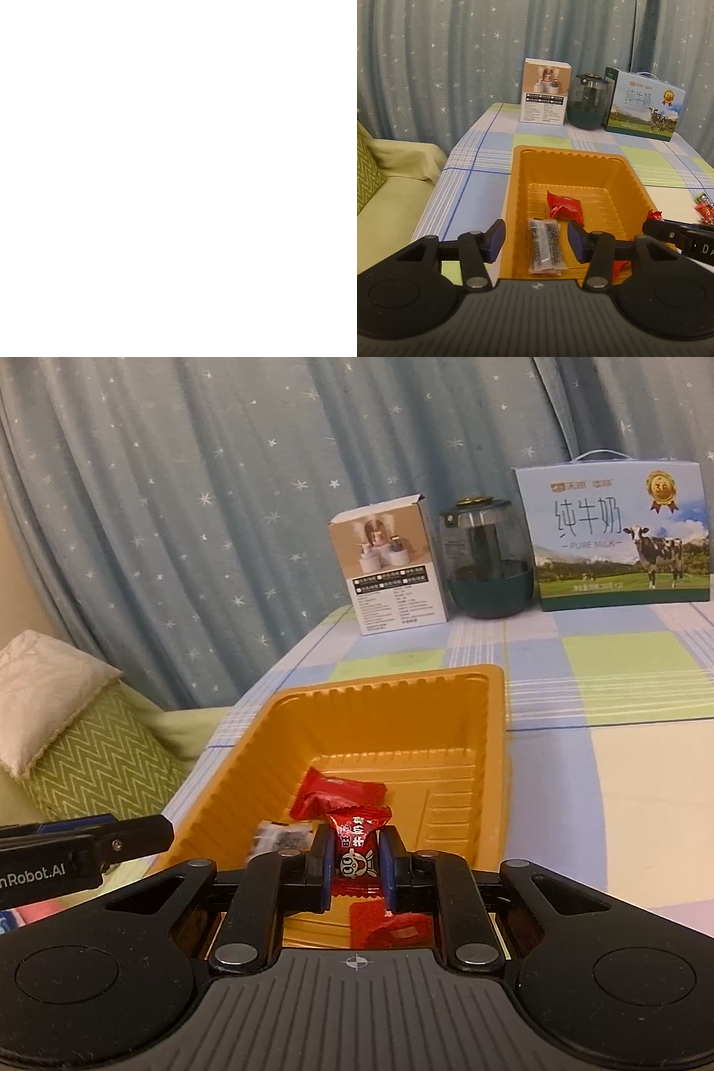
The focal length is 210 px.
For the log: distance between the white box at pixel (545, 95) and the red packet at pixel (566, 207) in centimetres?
~39.0 centimetres
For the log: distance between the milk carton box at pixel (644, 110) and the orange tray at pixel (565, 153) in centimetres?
~41.3 centimetres
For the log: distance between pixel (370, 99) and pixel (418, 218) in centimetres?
~71.1 centimetres
